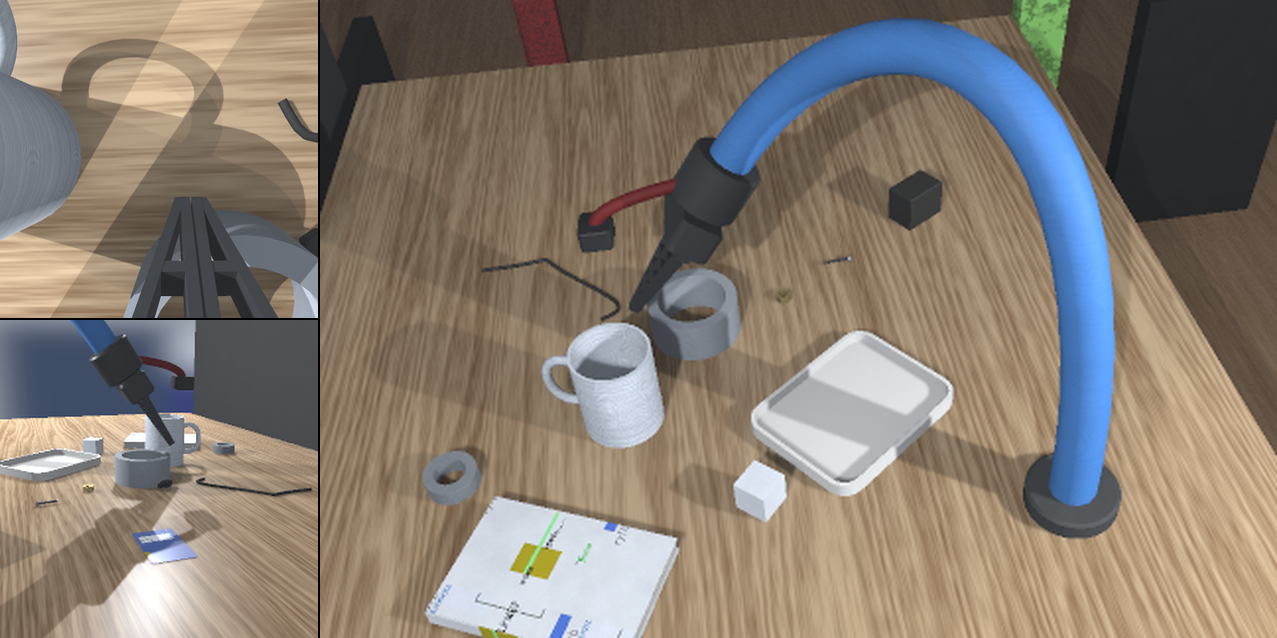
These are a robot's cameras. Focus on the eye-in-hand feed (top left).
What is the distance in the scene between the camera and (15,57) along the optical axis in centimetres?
14.1

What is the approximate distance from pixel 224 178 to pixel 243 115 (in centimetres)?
3.6

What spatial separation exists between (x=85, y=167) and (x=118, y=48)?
0.069 metres

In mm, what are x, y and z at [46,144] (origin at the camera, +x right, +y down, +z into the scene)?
(-48, -6, 122)

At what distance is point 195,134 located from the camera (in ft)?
0.518

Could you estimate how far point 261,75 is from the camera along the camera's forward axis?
0.506 feet

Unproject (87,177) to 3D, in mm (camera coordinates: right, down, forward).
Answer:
(-40, 10, 163)

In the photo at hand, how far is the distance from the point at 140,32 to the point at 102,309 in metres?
0.158

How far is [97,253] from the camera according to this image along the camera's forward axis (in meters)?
0.164

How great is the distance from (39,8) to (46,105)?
6.6cm

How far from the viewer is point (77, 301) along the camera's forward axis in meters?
0.166

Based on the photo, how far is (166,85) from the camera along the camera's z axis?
0.158 metres

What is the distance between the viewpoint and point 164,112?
0.522 ft

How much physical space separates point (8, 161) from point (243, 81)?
0.397 ft

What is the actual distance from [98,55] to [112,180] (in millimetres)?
71

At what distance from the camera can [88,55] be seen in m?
0.161

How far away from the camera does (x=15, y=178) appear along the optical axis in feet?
0.329

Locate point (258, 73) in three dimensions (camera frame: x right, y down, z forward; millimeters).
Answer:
(54, -46, 154)
